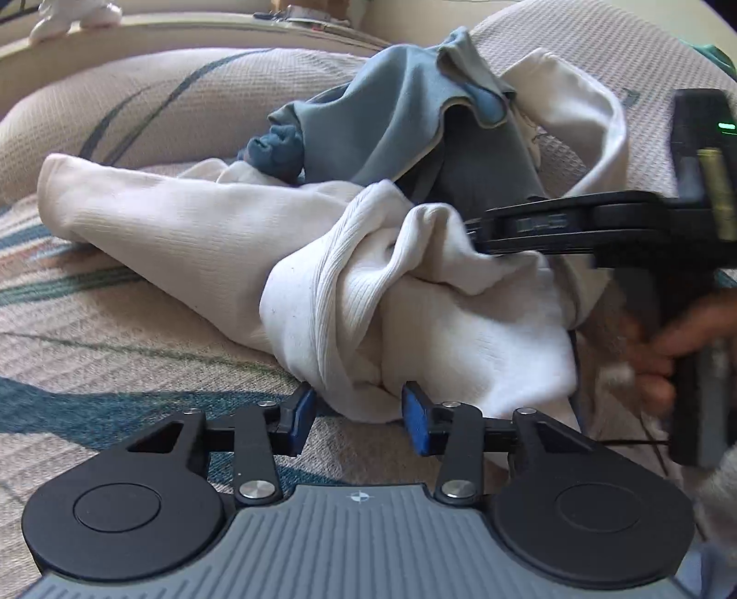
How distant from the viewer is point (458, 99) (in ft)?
0.620

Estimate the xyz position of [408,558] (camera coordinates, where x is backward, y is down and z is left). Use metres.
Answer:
(-0.043, 0.039, -0.008)

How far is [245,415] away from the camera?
0.311ft

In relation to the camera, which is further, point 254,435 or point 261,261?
point 261,261

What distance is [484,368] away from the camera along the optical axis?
14.4cm

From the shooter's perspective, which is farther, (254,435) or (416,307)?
(416,307)

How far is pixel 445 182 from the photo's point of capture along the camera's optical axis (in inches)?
10.09

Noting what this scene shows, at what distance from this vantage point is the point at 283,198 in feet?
0.595

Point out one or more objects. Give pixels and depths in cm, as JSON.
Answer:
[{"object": "white ribbed garment", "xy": [194, 231], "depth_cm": 16.3}, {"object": "striped bedspread", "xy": [115, 350], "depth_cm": 15.1}]

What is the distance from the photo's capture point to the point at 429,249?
148 mm

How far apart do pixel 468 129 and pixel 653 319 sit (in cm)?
18.2

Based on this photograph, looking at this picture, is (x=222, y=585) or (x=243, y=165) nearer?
(x=222, y=585)

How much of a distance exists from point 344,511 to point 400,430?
0.437 ft

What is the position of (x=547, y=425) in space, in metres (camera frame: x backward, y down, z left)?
(-0.083, 0.034, -0.054)

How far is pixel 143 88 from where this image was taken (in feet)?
0.901

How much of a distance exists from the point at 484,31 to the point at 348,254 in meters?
0.492

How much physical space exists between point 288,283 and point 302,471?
88 mm

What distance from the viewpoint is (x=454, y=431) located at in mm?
85
